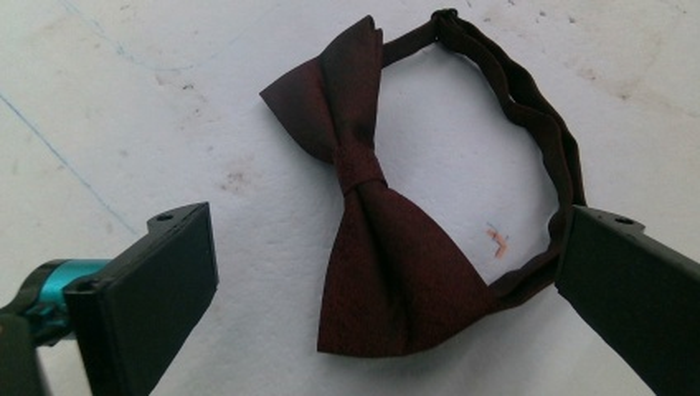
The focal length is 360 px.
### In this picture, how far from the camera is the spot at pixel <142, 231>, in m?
0.147

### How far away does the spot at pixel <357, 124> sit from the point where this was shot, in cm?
12.9

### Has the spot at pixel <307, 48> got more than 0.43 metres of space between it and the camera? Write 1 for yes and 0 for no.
0

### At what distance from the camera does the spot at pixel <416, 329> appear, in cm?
11.0

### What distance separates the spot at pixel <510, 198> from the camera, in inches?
5.7

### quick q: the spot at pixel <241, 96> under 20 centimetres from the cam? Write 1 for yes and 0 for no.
1

